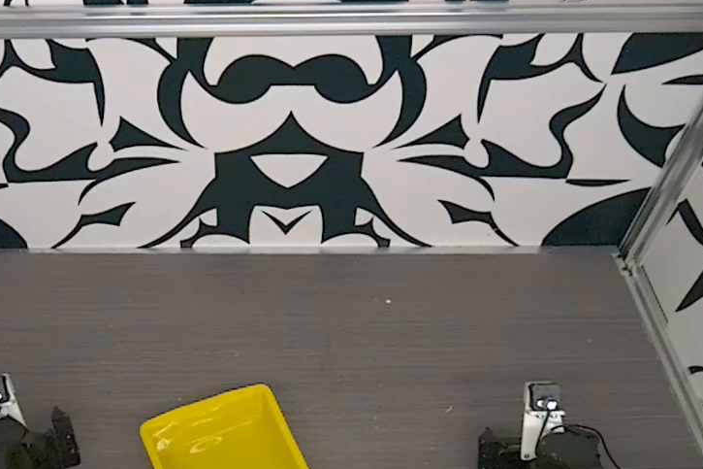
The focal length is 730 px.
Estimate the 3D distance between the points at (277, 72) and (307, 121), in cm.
9.9
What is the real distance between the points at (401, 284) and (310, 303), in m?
0.17
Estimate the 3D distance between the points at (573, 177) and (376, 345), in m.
0.41
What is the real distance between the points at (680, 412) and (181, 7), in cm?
89.9
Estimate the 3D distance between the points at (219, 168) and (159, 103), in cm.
14.3
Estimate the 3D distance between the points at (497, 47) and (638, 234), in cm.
44.4
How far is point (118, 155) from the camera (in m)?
1.14
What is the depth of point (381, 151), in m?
1.14
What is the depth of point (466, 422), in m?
1.05
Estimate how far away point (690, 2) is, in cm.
95.3
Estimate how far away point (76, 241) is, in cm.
127.5
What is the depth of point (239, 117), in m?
1.09
